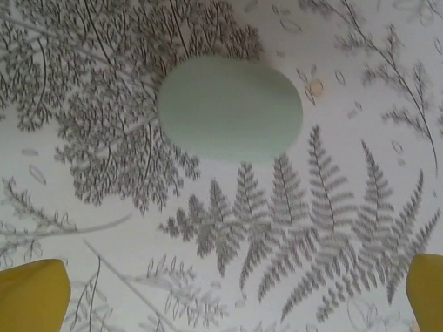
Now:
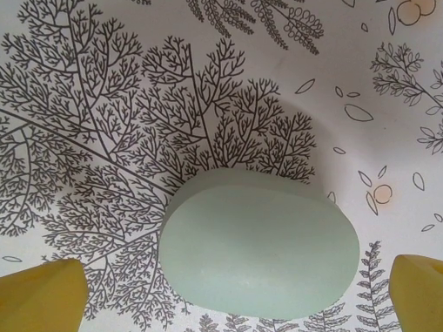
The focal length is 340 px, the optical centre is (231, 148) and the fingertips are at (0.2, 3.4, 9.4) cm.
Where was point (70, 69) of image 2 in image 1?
out of view
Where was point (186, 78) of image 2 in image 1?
[165, 0]
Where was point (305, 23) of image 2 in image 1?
out of view
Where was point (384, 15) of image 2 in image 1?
out of view
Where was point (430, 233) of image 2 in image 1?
[354, 119]
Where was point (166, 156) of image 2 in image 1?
[153, 60]
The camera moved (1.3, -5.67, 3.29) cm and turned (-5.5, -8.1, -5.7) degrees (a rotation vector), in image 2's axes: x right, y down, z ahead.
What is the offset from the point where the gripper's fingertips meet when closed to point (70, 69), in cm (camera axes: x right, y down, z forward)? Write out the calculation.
Same point in image 1: out of view, so can't triangulate
Depth by eye ≈ 10.3 cm
Right of the camera = (x - centre x) · depth / focal length = (70 - 231) · 10.3 / 340 = -4.9 cm
Down from the camera = (y - centre y) · depth / focal length = (69 - 148) · 10.3 / 340 = -2.4 cm
From the fingertips = (right, down, depth) - fingertips = (-4.9, -2.4, 10.3) - (0.2, 3.4, 9.4) = (-5.1, -5.8, 0.9) cm
If I closed now, would that point be between the fingertips? no
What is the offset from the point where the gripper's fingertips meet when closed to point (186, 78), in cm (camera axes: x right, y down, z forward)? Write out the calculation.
Same point in image 1: (165, 0)
Lens distortion: small
With the camera's turn undone = (165, 0) rotated by (5.5, 8.1, 5.7) degrees = (229, -42)
Parallax in y = -42 - 78 = -120 px
Pixels from centre = -42 - 148 = -190 px
Depth = (focal length · move down - pixels from centre · move ahead) / parallax = (340 · (-5.67) - (-190) · 3.29) / (-120) = (-1927.8 - (-625.1)) / (-120) = -1302.7 / (-120) = 10.9 cm
Right of the camera = (x - centre x) · depth / focal length = (186 - 231) · 10.9 / 340 = -1.4 cm
Down from the camera = (y - centre y) · depth / focal length = (78 - 148) · 10.9 / 340 = -2.2 cm
From the fingertips = (right, down, depth) - fingertips = (-1.4, -2.2, 10.9) - (0.2, 3.4, 9.4) = (-1.6, -5.6, 1.5) cm
If I closed now, would that point be between the fingertips? no
